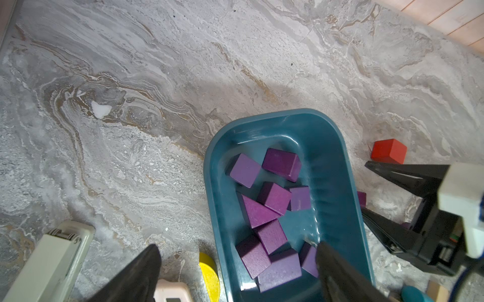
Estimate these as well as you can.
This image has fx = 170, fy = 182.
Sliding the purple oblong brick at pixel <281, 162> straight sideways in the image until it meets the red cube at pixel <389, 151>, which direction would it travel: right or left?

right

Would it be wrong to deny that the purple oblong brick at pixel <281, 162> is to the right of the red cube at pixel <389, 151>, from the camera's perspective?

no

